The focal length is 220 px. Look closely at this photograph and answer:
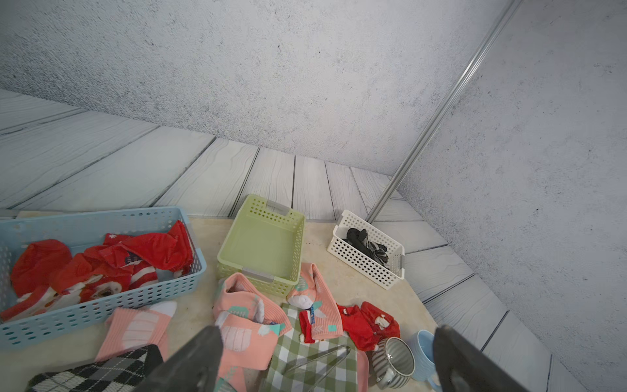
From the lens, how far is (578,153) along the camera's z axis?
0.57m

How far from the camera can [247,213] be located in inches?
29.73

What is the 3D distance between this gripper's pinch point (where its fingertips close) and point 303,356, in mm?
500

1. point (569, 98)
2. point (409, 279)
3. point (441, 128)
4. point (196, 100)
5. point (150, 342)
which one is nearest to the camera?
point (150, 342)

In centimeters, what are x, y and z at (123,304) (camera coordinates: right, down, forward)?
(-37.1, 16.9, 41.1)

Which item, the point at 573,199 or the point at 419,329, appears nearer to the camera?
the point at 573,199

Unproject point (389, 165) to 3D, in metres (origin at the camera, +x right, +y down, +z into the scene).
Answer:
(0.304, -0.176, 0.973)

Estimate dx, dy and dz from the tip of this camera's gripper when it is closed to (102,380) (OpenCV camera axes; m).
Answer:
(-0.338, 0.196, 0.241)

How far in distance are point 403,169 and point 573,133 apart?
1.619 ft

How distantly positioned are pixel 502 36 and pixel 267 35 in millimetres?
768

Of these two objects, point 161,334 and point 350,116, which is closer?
point 161,334

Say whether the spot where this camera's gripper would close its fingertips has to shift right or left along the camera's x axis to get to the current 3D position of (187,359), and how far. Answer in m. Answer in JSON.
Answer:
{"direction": "left", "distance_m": 0.044}

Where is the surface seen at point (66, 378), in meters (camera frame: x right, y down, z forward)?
(-0.378, 0.235, 0.323)

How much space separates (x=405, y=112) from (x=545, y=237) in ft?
1.83

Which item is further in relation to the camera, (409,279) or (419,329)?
(409,279)

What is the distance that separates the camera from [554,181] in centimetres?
60.3

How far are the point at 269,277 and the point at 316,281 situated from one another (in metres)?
0.15

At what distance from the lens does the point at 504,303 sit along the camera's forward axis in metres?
0.70

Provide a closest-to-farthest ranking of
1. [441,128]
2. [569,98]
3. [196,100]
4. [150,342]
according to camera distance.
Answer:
1. [150,342]
2. [196,100]
3. [569,98]
4. [441,128]

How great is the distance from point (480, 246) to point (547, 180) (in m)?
0.26

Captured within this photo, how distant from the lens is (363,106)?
29.09 inches

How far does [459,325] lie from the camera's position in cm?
79.9

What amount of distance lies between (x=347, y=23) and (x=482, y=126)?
55.8 cm

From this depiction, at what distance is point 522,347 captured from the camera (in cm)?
65.6

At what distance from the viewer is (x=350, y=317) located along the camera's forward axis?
1.940 ft

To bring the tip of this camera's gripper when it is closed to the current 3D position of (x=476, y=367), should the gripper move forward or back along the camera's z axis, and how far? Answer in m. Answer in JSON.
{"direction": "back", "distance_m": 0.027}

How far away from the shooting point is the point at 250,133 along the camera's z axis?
2.111ft
